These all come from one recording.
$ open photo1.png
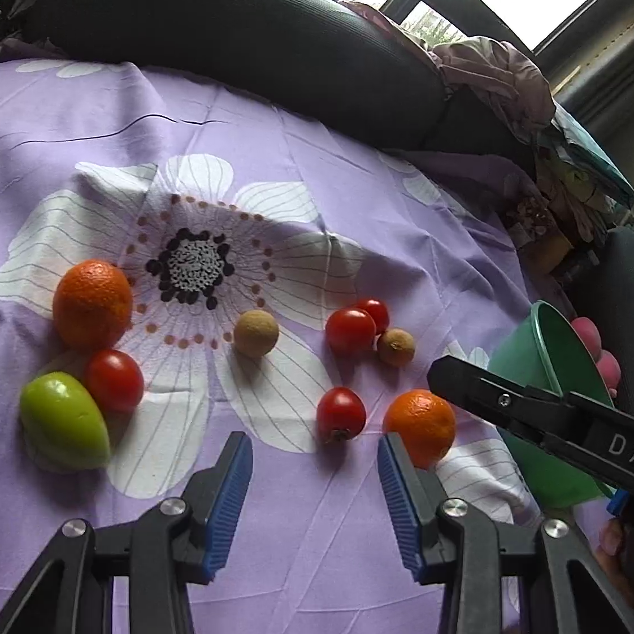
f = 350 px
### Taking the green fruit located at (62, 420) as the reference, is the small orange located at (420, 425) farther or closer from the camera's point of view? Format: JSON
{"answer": "farther"}

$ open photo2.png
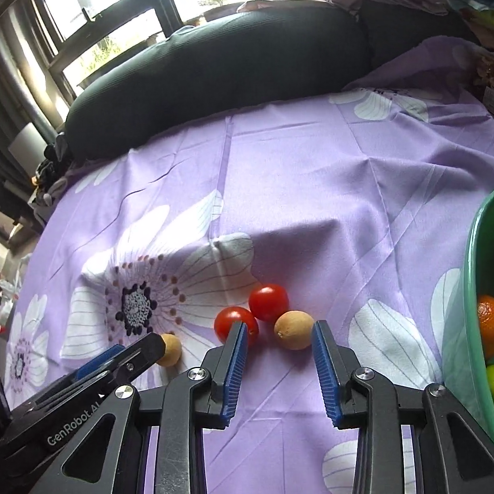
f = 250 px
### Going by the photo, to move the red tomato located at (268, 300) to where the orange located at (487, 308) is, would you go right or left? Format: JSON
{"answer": "right"}

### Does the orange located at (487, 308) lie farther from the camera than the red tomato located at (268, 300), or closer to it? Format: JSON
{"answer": "closer"}

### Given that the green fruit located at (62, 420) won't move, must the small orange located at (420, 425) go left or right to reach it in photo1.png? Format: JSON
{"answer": "left"}

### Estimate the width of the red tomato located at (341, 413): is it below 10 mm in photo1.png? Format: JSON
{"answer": false}

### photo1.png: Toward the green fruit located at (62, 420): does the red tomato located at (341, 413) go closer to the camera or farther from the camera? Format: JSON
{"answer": "closer"}

